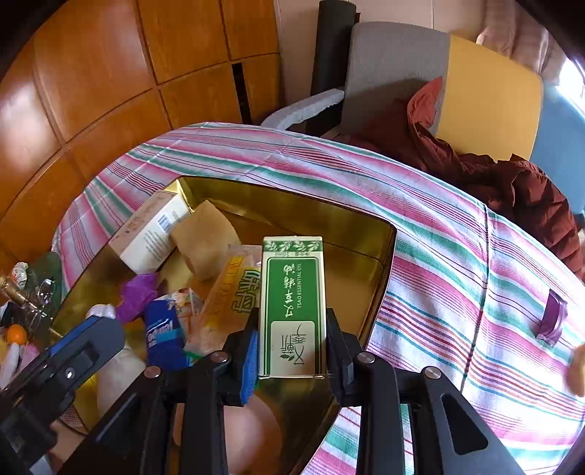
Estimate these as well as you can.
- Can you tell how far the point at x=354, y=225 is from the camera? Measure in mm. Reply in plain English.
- Seen from the camera, the point at x=354, y=225 lies at a depth of 191 mm.
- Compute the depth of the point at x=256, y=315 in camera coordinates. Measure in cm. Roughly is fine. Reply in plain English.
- Looking through the camera, the point at x=256, y=315 is about 11 cm away.
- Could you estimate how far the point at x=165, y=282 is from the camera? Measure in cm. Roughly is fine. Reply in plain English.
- Relative to the camera, the point at x=165, y=282 sits at a depth of 22 cm.
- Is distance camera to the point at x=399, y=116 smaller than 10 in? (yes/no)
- No
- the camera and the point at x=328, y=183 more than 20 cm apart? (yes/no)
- Yes
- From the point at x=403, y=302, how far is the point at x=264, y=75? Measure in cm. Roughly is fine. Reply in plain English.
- Taking depth into account, the point at x=403, y=302 and the point at x=264, y=75 are 123 cm apart.
